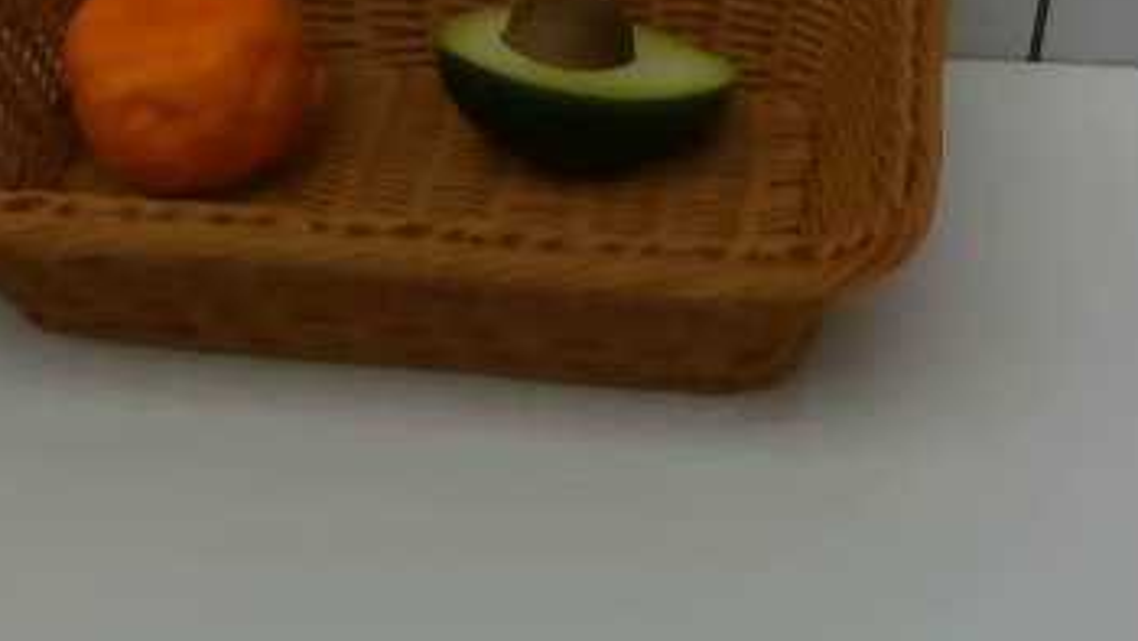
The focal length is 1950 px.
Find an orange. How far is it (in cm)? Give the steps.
Position in the image: (190, 60)
Edges: (77, 102), (307, 44)
Size in pixels = sqrt((307 - 77)**2 + (102 - 44)**2) = 237 px
True size ~ 7.0 cm
Depth = focal length * true size / size in pixels = 1950 * 7.0 / 237 = 57.6 cm
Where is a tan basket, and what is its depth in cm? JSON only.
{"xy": [398, 245], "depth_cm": 49.7}
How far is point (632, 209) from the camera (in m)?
0.60
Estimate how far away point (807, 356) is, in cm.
56.5
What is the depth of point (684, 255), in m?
0.49
